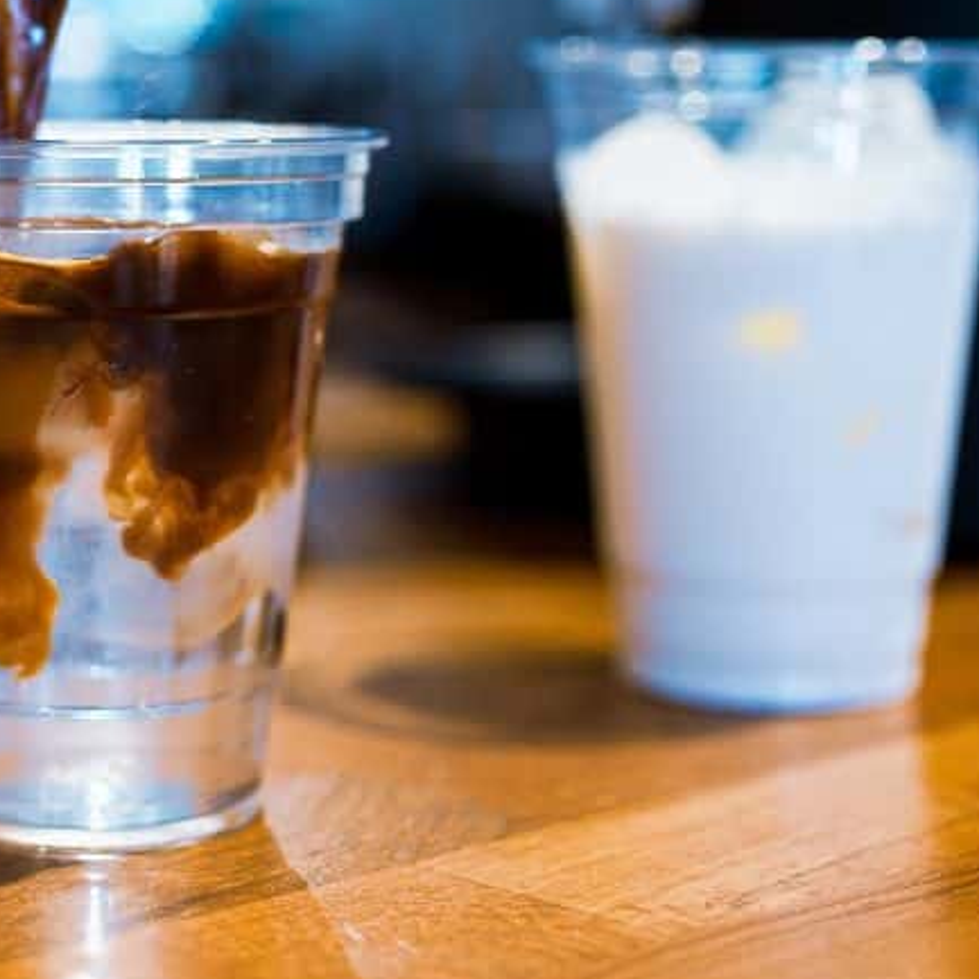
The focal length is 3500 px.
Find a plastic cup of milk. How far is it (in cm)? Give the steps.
Position in the image: (778, 344)
Edges: (772, 708), (778, 46)
Size in the image = sqrt((778 - 772)**2 + (708 - 46)**2) = 662 px
Actual size ~ 11.0 cm
Depth = focal length * actual size / size in the image = 3500 * 11.0 / 662 = 58.2 cm
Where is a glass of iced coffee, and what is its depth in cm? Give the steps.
Position in the image: (89, 451)
Edges: (89, 125), (89, 853)
Size in the image = 853 - 125 = 728 px
Actual size ~ 10.4 cm
Depth = focal length * actual size / size in the image = 3500 * 10.4 / 728 = 50.0 cm
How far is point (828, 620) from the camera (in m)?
0.578
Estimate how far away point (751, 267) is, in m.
0.575
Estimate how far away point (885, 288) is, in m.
0.575
